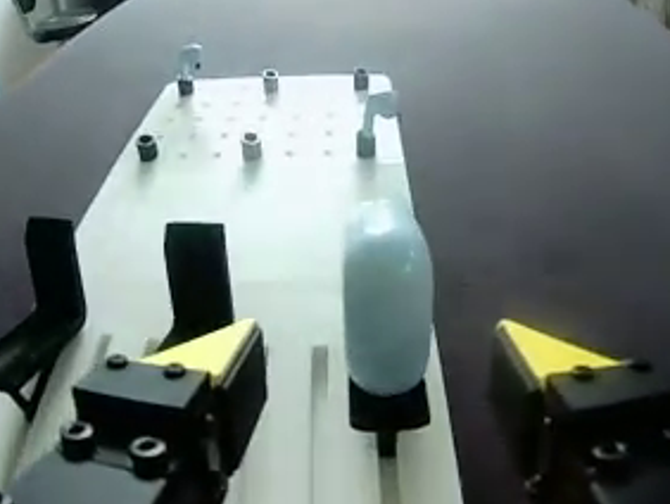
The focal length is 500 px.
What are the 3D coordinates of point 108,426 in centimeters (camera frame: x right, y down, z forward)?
(-3.9, 3.2, 7.7)

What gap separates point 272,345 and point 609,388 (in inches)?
4.67

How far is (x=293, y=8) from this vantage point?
0.479 metres

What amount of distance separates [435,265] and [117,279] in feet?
0.436

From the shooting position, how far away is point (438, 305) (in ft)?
0.629

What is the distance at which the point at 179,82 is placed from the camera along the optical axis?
314 millimetres

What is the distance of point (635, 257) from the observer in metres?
0.200

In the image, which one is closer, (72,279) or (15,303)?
(72,279)

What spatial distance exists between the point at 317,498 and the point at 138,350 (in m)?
0.082

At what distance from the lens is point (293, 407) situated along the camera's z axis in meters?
0.155

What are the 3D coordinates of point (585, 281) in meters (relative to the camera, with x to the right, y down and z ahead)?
(0.104, 0.017, 0.193)

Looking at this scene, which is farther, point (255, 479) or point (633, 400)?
point (255, 479)

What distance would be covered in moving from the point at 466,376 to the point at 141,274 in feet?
0.434

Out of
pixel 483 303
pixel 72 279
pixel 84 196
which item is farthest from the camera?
pixel 84 196

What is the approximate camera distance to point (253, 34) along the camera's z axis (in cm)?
42.3

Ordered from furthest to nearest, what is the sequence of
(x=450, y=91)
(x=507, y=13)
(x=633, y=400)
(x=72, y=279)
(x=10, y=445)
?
(x=507, y=13) > (x=450, y=91) > (x=72, y=279) > (x=10, y=445) > (x=633, y=400)

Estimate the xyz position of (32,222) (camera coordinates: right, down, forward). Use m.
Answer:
(-0.115, -0.005, 0.165)

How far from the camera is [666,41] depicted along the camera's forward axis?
411 mm

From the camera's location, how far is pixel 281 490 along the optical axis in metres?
0.134

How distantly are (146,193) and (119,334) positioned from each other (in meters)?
0.089

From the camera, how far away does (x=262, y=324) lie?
180mm

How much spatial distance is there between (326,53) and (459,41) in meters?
0.119
